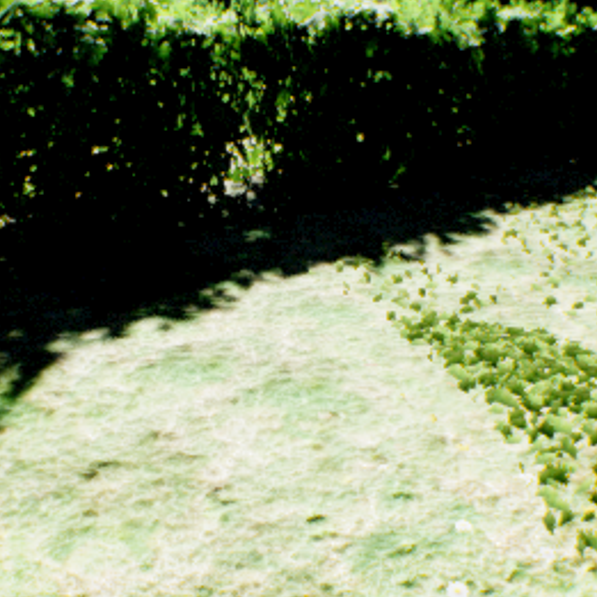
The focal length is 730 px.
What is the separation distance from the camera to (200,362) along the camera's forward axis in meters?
4.74

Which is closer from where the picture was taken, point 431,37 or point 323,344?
point 323,344

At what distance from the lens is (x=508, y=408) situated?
4.45 m

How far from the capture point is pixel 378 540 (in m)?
3.29

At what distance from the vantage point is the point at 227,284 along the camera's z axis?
20.4ft

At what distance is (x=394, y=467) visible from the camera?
3779 millimetres

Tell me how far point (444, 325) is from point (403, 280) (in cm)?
122

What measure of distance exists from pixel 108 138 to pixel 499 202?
505 cm

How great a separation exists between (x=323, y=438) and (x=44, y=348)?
81.2 inches

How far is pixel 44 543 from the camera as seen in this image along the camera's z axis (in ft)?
10.9

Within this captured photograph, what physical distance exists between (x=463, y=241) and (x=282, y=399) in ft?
13.9

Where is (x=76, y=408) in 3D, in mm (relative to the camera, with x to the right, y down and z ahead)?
(-1348, 674, 4277)

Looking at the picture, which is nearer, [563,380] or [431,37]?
[563,380]

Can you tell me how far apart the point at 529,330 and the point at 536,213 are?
3.50 metres

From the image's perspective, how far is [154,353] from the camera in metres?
4.83

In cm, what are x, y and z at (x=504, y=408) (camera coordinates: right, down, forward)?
(120, 67, 444)

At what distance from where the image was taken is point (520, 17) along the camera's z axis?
439 inches

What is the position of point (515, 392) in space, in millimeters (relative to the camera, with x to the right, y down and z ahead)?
(1287, 583, 4512)

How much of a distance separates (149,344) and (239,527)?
1898 mm

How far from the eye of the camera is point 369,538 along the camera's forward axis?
130 inches
